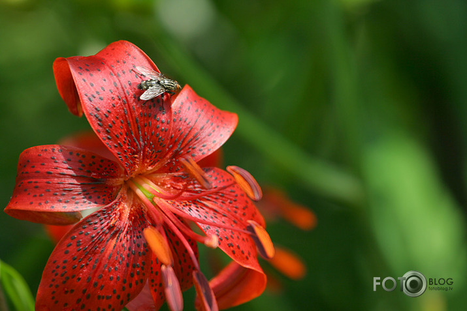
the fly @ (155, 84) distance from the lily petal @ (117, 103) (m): 0.012
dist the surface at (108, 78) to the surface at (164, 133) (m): 0.024
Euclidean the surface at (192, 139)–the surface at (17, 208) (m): 0.058
